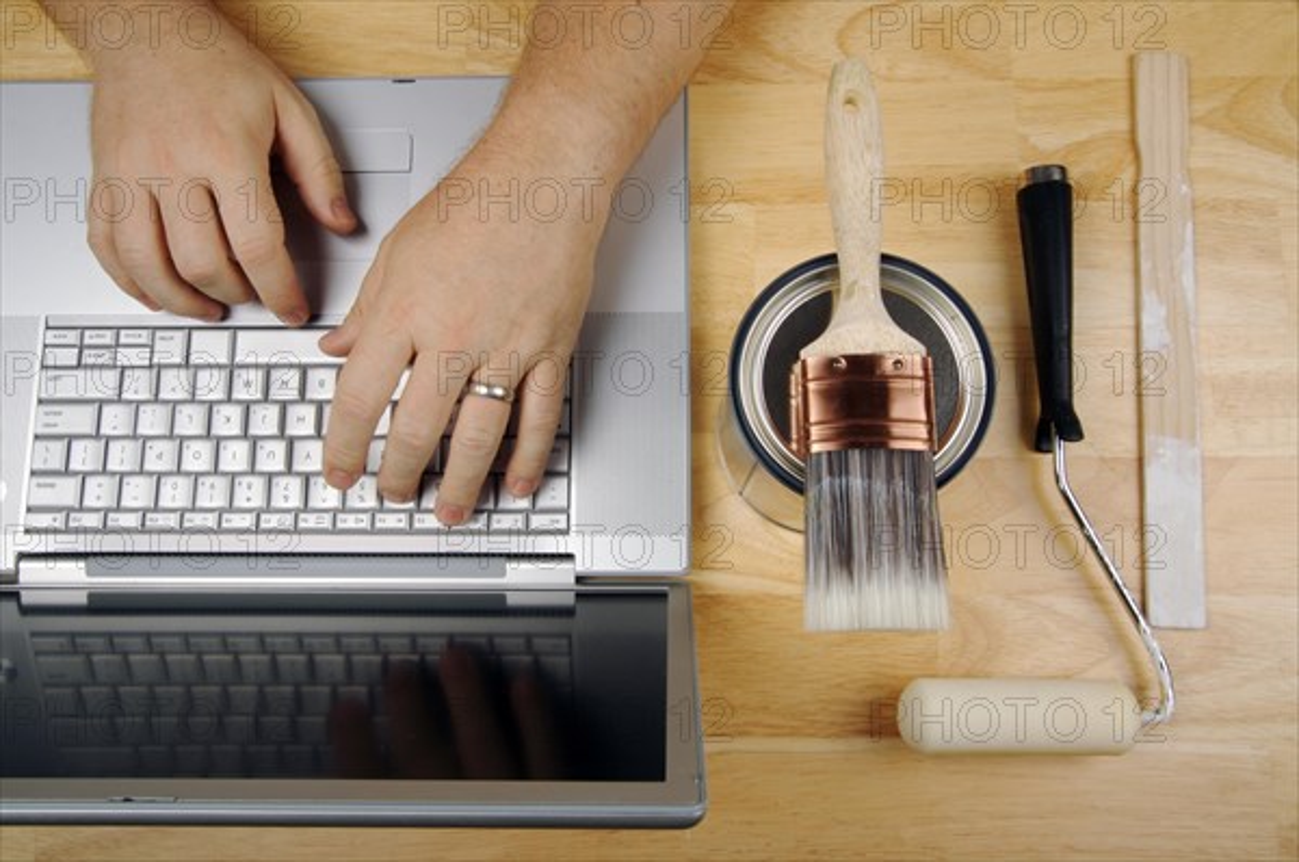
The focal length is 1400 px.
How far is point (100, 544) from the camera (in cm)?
67.2
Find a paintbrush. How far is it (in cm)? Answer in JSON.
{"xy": [864, 410], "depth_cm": 57.6}
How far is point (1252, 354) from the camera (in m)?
0.72
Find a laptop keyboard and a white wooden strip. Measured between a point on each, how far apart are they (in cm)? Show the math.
Laptop keyboard: pixel (230, 440), depth ≈ 67.5 cm
White wooden strip: pixel (1168, 351), depth ≈ 71.3 cm
Gap in the image plane ≈ 46.9 cm
Depth gap = 71.3 - 67.5 = 3.8 cm
Distance = √(gap in the image plane² + depth gap²) = √(46.9² + 3.8²) = 47.1 cm
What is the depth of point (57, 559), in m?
0.68
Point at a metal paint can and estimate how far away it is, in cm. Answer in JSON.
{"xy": [797, 330], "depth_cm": 65.1}
